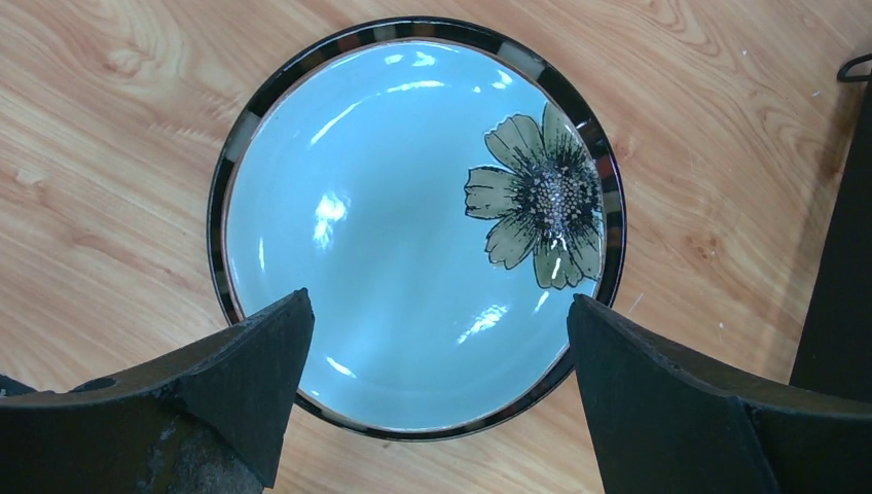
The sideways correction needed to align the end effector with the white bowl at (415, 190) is 1.4 centimetres left.
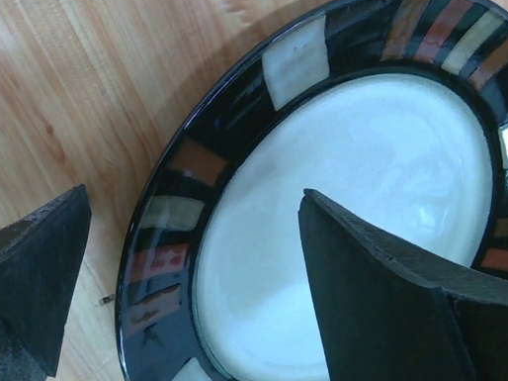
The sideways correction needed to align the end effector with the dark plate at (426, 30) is 8.7 centimetres right.
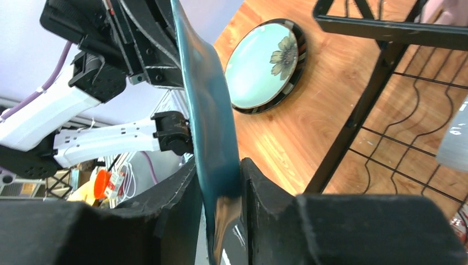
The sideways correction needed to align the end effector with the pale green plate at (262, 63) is 7.4 centimetres right.
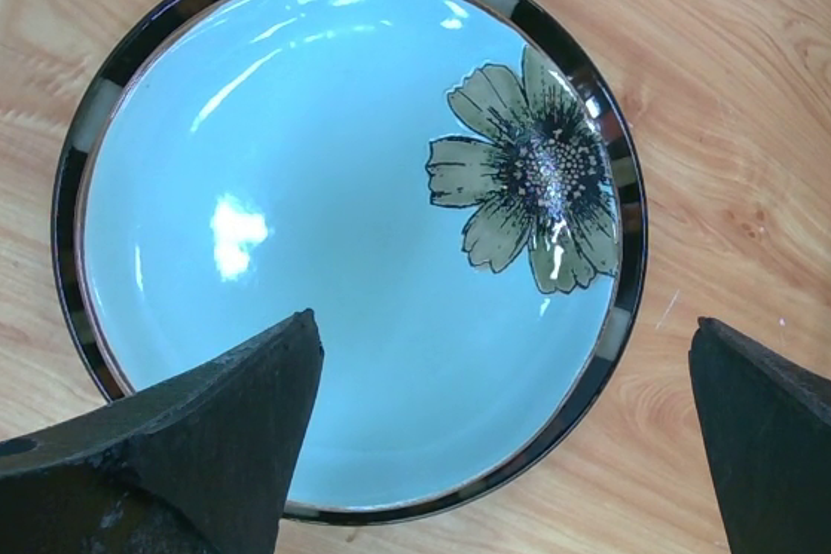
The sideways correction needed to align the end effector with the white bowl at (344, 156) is 6.4 centimetres left.
